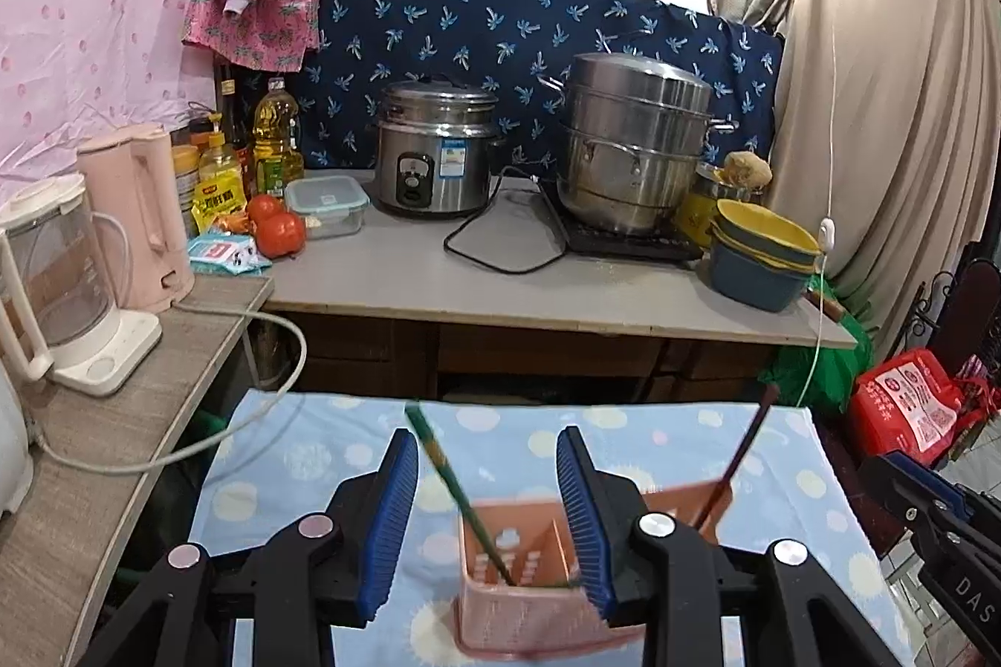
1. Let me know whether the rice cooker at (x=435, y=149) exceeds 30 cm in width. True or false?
False
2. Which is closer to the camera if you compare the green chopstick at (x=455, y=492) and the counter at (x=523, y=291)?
green chopstick
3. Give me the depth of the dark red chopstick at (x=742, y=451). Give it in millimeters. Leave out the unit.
270
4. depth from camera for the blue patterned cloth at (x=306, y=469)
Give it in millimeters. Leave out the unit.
428
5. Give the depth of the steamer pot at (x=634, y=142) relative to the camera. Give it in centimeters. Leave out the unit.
71.9
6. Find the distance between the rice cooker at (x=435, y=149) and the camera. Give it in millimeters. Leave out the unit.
806
